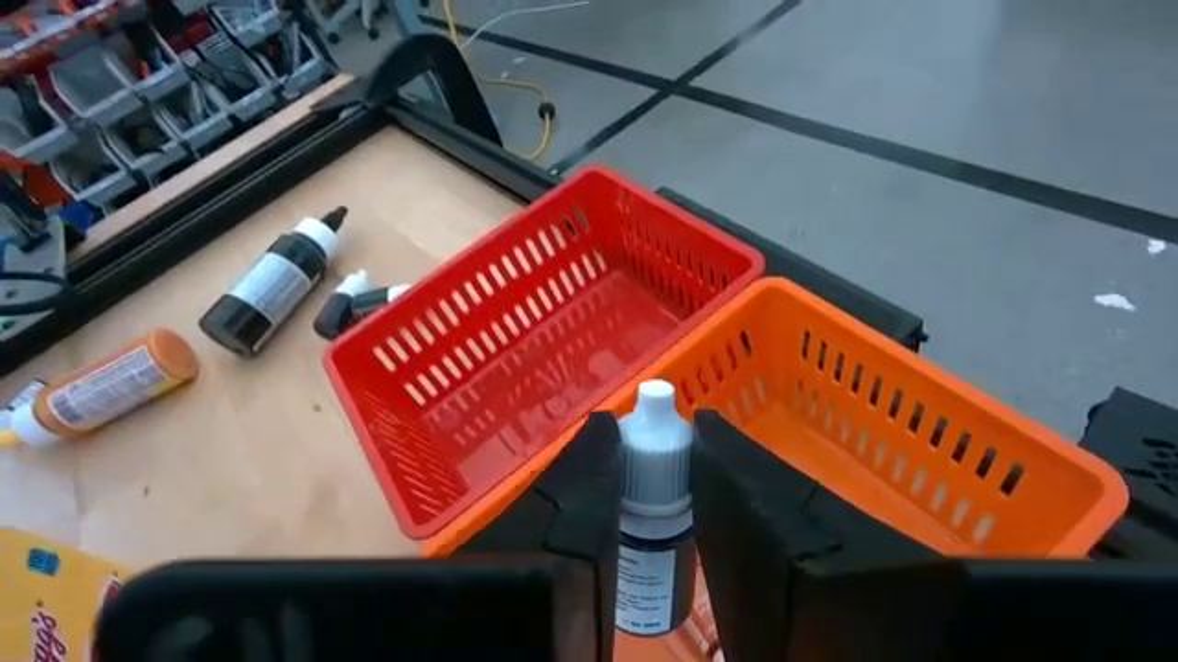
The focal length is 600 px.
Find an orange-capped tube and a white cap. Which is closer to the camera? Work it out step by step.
Orange-capped tube: at (116, 385), depth ≈ 34.2 cm
White cap: at (656, 431), depth ≈ 9.7 cm
Depths: 9.7 < 34.2
Closer to the camera: white cap
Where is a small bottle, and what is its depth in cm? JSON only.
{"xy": [251, 311], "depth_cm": 34.6}
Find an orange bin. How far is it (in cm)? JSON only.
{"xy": [954, 469], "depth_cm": 16.9}
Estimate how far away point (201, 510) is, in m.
0.291
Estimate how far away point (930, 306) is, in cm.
121.0
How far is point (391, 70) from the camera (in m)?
0.499
